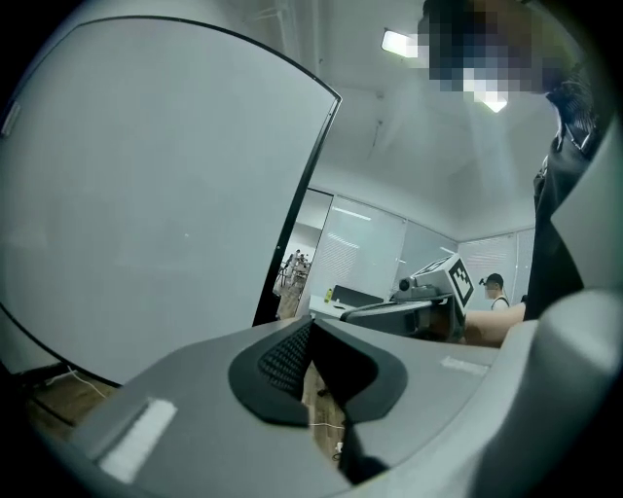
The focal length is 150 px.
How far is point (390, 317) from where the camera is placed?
5.59 inches

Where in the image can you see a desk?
[323,306]

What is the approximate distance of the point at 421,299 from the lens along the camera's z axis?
0.160 metres

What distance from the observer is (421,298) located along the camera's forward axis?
0.535ft

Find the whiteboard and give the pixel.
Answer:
(145,195)

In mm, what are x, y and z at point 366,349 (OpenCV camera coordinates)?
(27, 52, 63)

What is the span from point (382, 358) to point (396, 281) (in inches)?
94.54

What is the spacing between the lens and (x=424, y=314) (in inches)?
5.66

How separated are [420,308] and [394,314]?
37 millimetres

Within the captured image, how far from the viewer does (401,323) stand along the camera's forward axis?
142 millimetres

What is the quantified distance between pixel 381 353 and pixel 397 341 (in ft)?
0.049

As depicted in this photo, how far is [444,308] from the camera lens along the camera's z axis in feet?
0.452

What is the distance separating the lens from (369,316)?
142mm

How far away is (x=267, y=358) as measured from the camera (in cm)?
6.0

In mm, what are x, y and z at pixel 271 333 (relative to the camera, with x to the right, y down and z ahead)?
(-24, 51, 78)
